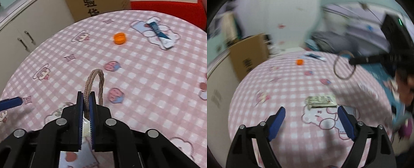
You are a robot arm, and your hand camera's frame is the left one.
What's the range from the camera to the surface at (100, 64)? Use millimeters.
That's 278 mm.
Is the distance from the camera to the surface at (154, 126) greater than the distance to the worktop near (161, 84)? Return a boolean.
False
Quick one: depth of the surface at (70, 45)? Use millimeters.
Somewhere near 346 mm.
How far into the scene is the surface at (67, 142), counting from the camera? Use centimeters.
Somewhere near 7.1 cm.
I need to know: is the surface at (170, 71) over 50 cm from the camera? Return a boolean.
False
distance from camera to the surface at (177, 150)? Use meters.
Roughly 0.061 m.
